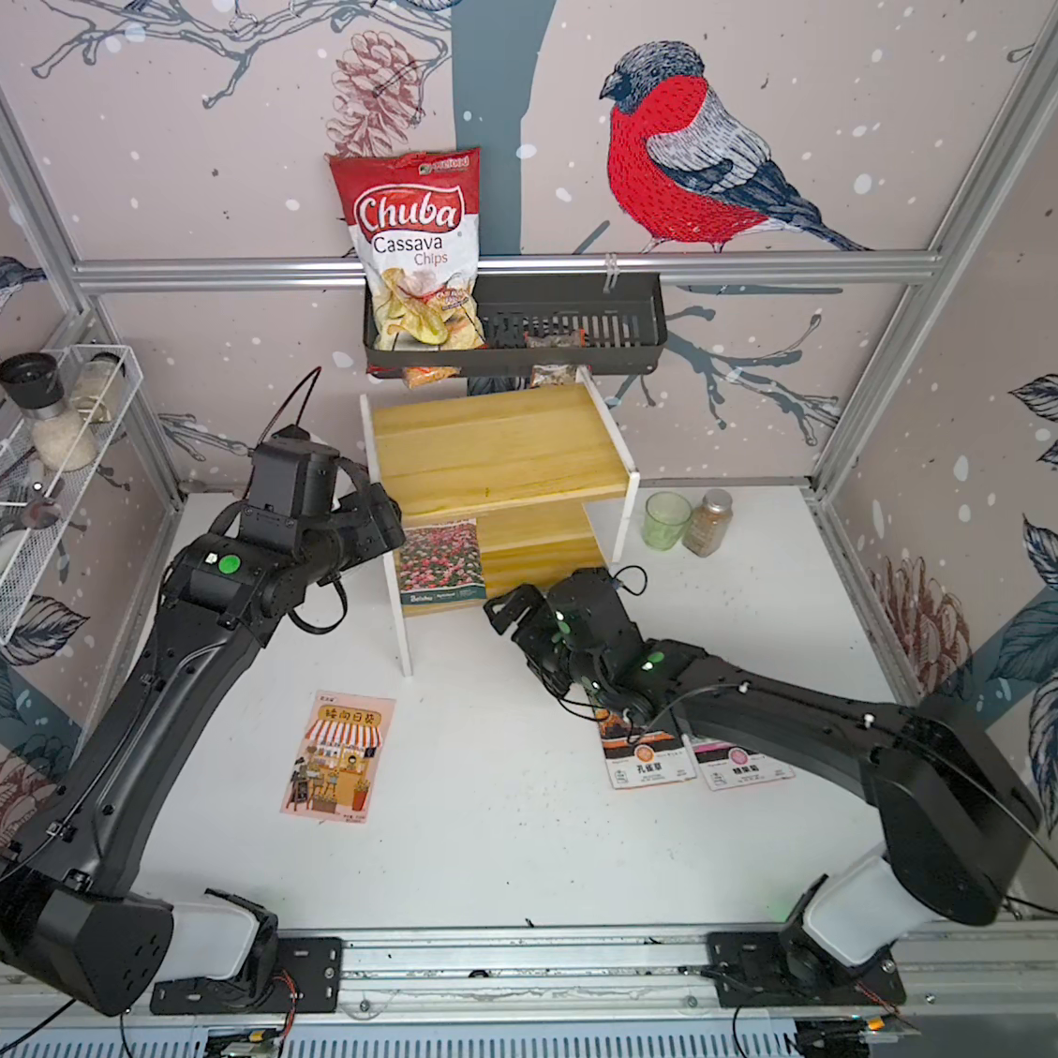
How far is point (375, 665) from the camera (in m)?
0.99
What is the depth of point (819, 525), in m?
1.21
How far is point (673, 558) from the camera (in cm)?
113.3
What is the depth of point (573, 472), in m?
0.78
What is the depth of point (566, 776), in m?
0.89
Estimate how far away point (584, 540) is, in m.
0.94
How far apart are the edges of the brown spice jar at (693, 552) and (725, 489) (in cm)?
11.4
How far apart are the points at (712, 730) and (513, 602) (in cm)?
26.3
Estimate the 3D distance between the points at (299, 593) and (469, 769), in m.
0.47
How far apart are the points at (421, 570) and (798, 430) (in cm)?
76.5
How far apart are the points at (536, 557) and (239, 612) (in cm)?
52.9
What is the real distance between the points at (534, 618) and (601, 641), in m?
0.12
